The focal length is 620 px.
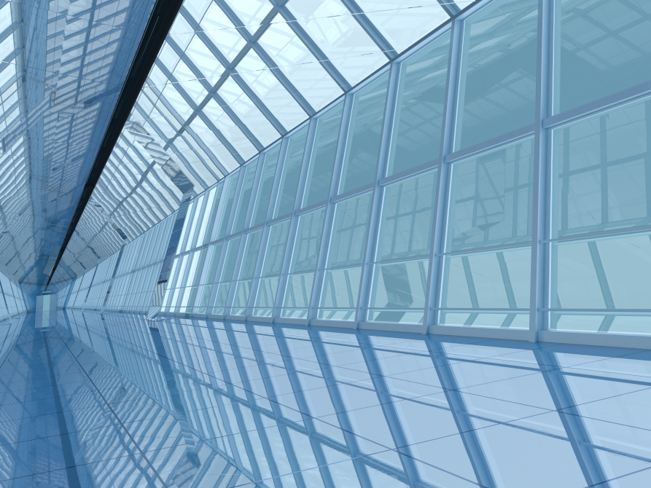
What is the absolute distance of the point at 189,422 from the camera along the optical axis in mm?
4473

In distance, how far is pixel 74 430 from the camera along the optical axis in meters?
4.61

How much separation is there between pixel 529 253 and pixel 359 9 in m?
40.6

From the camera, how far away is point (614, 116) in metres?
50.5

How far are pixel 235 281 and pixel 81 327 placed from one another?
23.3 ft

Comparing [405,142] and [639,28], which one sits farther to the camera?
[639,28]

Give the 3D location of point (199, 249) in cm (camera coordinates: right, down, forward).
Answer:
(-429, 14, 2194)

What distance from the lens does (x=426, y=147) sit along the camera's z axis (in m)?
41.8

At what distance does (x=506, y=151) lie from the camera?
4606 centimetres

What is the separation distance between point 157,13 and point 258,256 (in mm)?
10008

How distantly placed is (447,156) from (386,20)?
2.13 meters

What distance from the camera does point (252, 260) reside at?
33.2 meters

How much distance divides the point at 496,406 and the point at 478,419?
1.03ft

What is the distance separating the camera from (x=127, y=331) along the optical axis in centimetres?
1622

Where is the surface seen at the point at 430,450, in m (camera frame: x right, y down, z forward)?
(0.48, 0.91, 3.22)

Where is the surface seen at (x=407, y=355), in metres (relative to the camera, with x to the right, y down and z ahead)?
(0.80, 1.04, 6.61)

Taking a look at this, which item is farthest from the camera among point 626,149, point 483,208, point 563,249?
point 626,149

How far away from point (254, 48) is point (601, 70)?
165 ft

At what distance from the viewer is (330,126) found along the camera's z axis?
1503 inches

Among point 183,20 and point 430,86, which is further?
point 430,86

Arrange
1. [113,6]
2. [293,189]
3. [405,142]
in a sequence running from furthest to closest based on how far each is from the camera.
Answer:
[405,142]
[293,189]
[113,6]

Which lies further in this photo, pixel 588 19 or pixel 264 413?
pixel 588 19

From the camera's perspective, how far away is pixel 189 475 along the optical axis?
324 cm
